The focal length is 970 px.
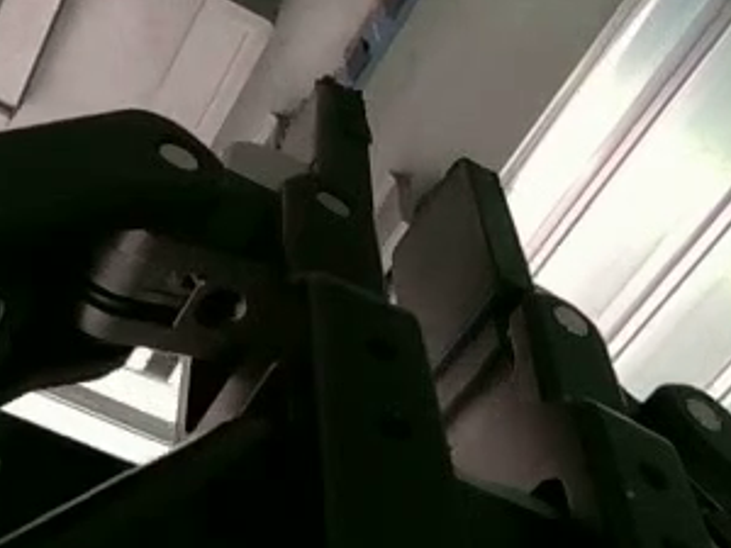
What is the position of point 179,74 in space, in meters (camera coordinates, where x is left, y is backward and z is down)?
(0.046, -0.234, -0.049)

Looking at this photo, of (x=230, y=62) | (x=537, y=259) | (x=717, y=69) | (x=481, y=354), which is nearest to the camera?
(x=481, y=354)

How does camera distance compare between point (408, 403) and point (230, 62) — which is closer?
point (408, 403)

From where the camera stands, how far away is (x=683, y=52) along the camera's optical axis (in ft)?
0.821

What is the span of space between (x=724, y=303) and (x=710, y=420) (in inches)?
7.12

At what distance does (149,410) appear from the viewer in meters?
0.312

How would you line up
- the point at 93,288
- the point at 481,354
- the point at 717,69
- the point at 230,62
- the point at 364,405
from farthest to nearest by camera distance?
the point at 717,69 → the point at 230,62 → the point at 481,354 → the point at 93,288 → the point at 364,405

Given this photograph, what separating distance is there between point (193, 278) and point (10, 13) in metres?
0.145

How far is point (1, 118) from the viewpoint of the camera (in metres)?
0.238

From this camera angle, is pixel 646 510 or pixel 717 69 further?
pixel 717 69

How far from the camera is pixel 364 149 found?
0.139 metres

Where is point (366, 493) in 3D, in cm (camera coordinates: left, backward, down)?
(0.0, -7.7, 1.7)

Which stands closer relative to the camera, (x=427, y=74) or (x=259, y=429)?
(x=259, y=429)

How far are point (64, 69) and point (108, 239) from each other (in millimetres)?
156

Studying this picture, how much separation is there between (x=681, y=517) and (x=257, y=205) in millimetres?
58

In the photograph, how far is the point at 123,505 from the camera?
0.074 metres

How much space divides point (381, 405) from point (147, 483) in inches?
0.86

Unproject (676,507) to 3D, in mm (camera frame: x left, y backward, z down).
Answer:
(-29, -94, 22)

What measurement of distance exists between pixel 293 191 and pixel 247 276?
14 millimetres

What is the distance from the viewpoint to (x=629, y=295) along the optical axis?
291 millimetres

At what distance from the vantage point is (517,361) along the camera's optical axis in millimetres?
121

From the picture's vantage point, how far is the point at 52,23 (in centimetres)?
22.5

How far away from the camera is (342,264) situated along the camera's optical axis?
0.360 ft
